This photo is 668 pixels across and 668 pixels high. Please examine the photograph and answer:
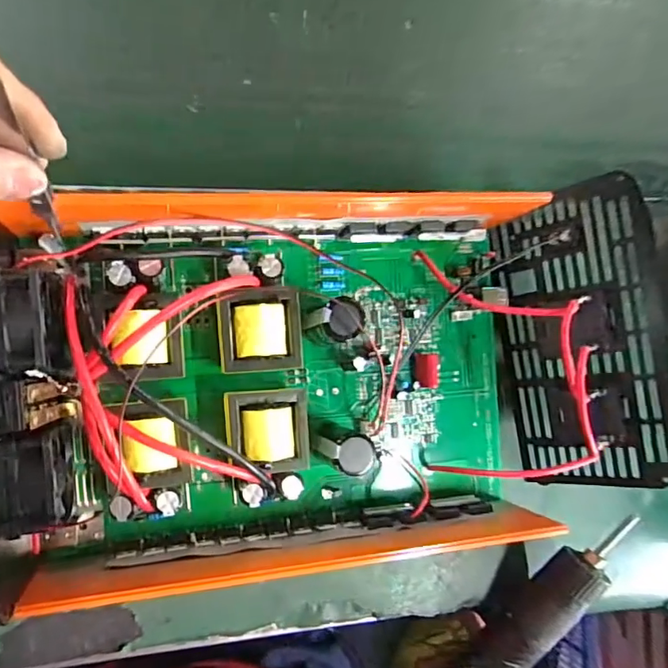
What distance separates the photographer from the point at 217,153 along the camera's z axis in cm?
139.2

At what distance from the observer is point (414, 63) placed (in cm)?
147.0

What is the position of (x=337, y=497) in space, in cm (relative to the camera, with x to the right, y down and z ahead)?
(0.1, 10.3, 30.5)

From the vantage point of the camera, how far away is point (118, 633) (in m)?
0.273

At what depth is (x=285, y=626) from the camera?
305 mm

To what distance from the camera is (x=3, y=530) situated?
0.203 m

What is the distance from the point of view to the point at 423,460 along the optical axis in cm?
32.9

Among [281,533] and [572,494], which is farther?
[572,494]

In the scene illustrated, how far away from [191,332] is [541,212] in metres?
0.232

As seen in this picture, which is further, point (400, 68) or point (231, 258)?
point (400, 68)

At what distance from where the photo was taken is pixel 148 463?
0.807 ft

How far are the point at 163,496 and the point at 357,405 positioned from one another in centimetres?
13.1

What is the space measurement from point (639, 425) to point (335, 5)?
1519mm

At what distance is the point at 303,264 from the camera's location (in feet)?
1.023

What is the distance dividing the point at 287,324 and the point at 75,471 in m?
0.145

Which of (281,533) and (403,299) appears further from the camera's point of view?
(403,299)

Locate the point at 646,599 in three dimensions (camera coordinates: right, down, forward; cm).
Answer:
(23.5, 20.5, 39.7)

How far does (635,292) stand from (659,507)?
177 millimetres

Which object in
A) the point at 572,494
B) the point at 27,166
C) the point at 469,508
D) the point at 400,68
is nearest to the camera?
the point at 27,166

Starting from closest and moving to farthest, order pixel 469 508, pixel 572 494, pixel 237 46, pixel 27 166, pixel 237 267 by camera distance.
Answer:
pixel 27 166, pixel 237 267, pixel 469 508, pixel 572 494, pixel 237 46

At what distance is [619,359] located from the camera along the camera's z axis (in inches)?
12.73

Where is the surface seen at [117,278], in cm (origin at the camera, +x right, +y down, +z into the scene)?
(-11.5, -2.8, 25.4)

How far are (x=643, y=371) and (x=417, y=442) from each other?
13.5cm
